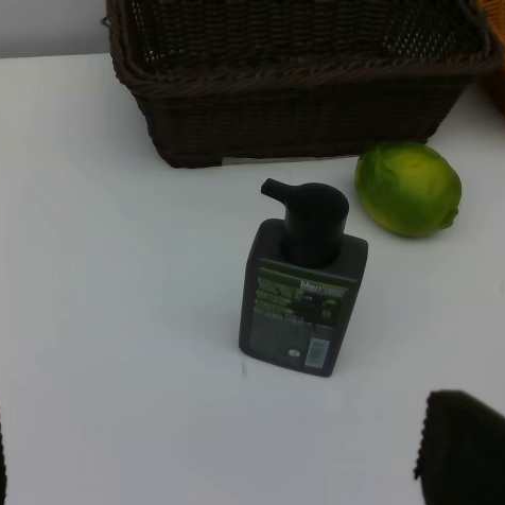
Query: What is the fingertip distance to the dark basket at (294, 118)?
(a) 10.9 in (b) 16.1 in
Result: (b)
